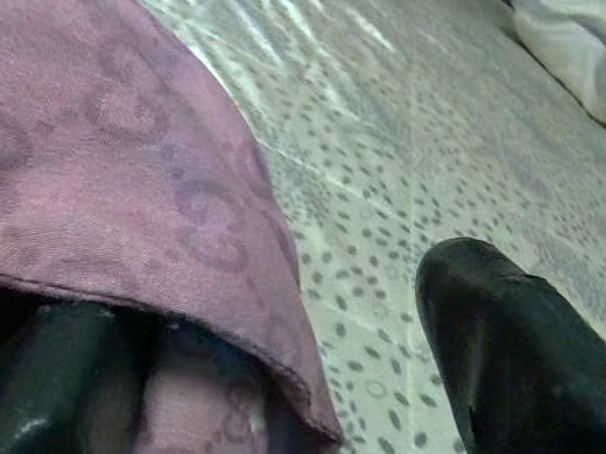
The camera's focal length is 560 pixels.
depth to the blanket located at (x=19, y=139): 76 mm
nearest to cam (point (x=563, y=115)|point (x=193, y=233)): point (x=193, y=233)
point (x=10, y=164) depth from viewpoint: 73 mm
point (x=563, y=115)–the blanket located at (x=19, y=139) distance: 854 mm
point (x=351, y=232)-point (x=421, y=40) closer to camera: point (x=351, y=232)
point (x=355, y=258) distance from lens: 294 mm
